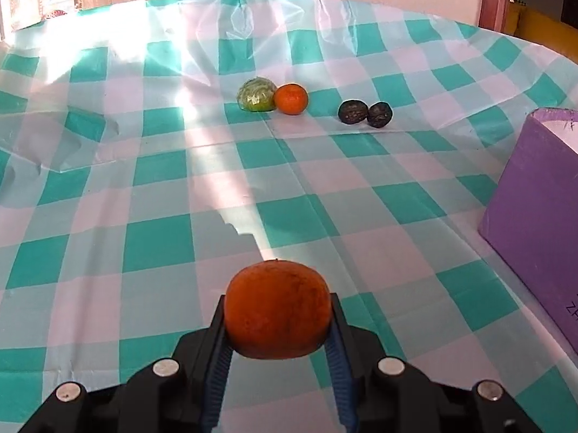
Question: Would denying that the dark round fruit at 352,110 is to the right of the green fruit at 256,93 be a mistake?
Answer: Yes.

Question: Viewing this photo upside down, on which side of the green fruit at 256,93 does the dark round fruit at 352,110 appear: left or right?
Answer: Left.

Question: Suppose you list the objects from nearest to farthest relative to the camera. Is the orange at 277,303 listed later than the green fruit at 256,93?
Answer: No.

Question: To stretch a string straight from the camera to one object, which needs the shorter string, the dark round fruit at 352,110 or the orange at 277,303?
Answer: The orange.

